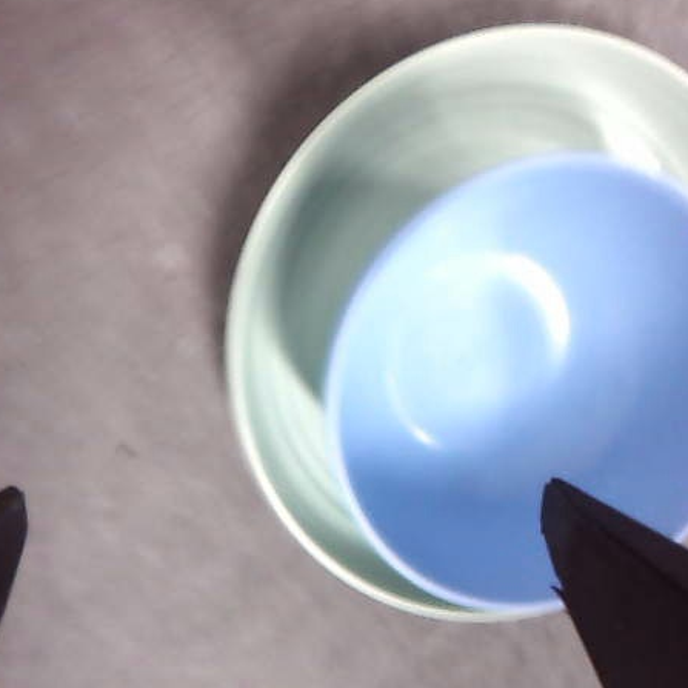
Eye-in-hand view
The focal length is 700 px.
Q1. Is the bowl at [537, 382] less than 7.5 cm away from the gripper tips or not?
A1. no

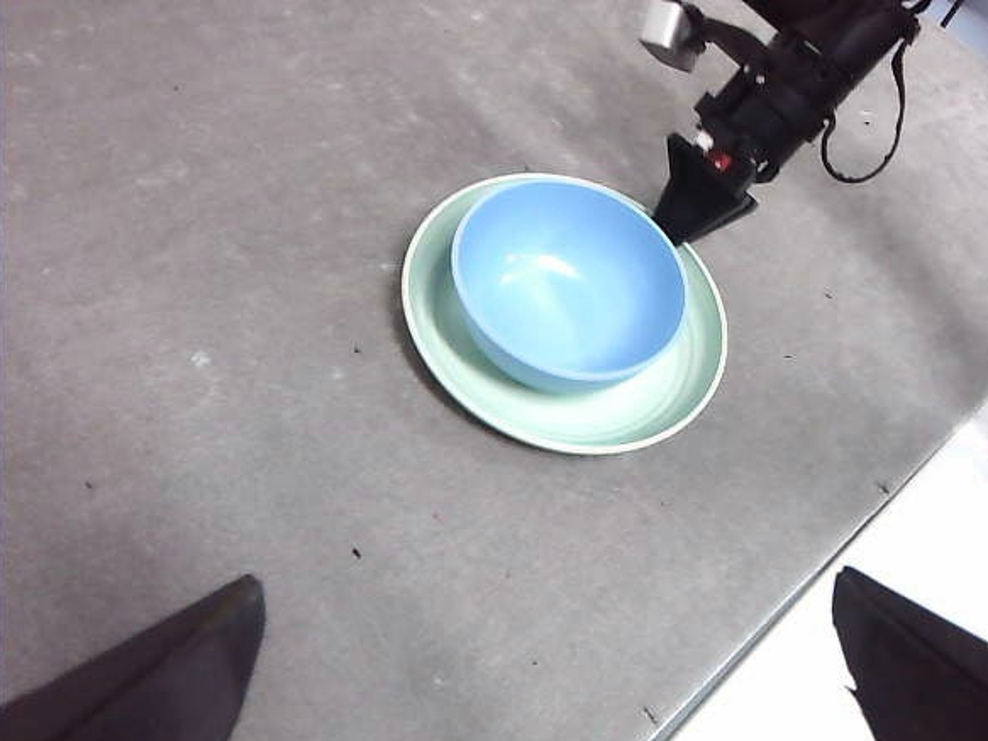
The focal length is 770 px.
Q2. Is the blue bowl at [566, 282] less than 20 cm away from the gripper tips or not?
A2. no

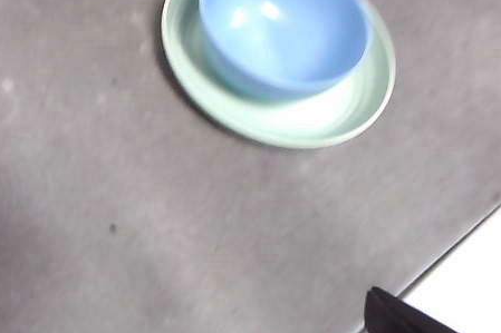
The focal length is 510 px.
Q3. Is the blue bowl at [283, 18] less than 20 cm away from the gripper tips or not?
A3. no

